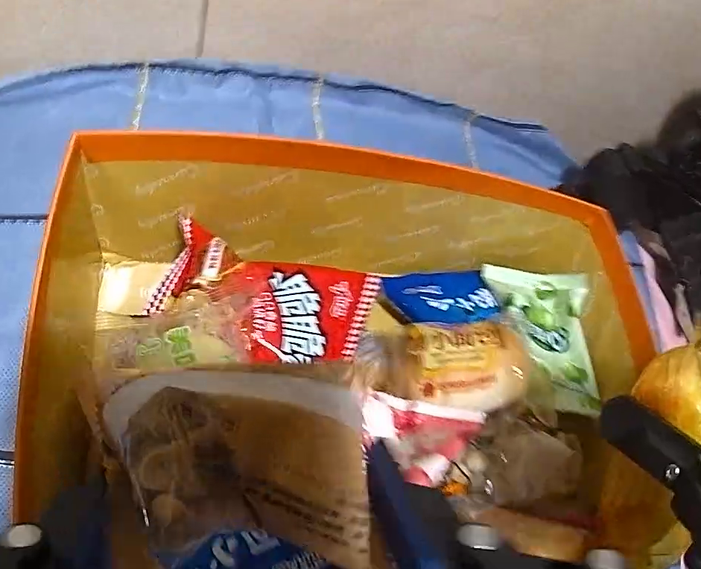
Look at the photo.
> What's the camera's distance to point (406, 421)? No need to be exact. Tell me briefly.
Roughly 21 centimeters from the viewpoint.
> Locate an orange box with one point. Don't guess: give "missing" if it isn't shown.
(47, 261)
